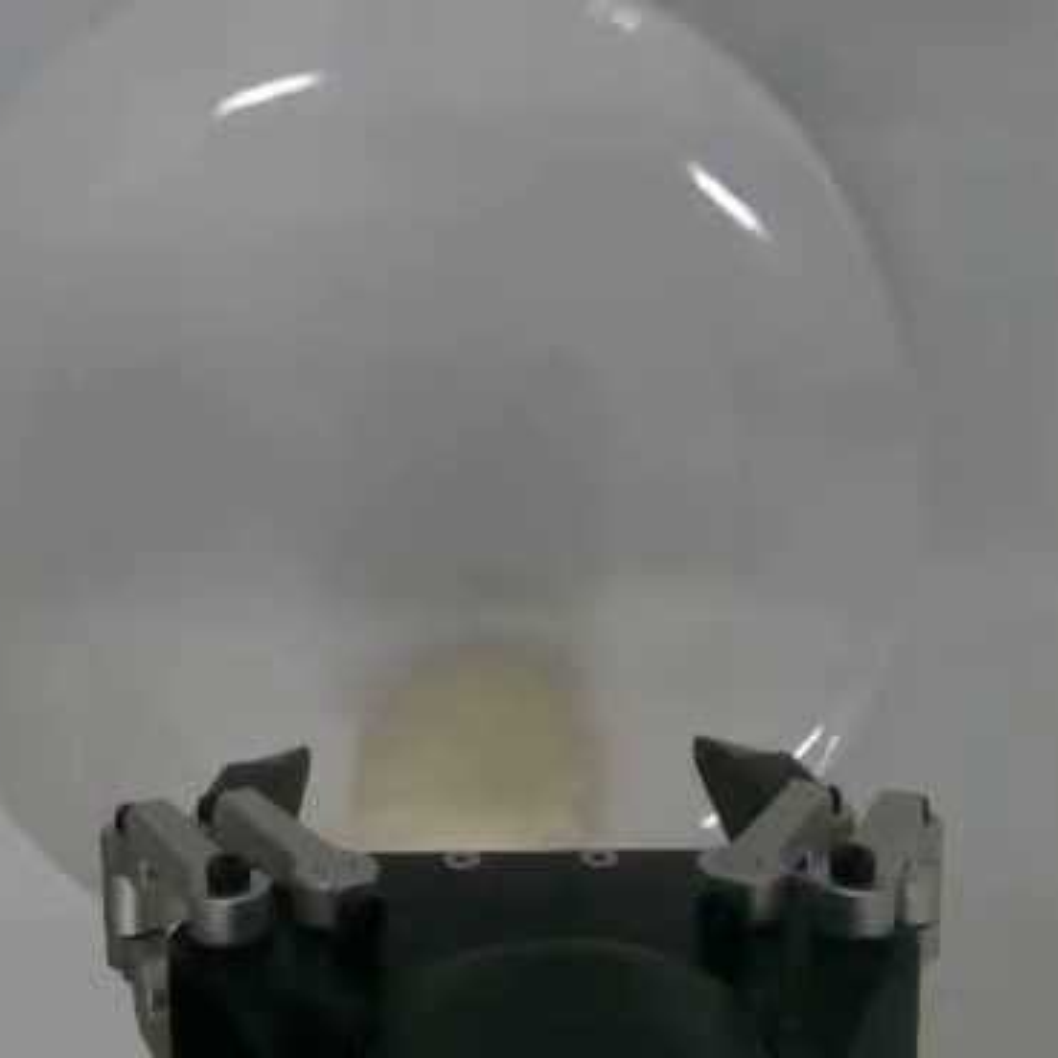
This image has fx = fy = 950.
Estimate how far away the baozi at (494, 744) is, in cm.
31.8
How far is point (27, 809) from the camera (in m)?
0.28
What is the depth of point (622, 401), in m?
0.31
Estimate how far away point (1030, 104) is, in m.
0.33
